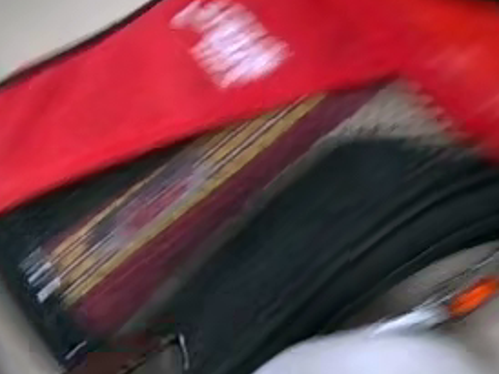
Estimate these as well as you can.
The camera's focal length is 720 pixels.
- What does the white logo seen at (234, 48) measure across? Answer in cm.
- 2.0 cm
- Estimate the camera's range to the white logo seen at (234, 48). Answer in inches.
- 7.7 in
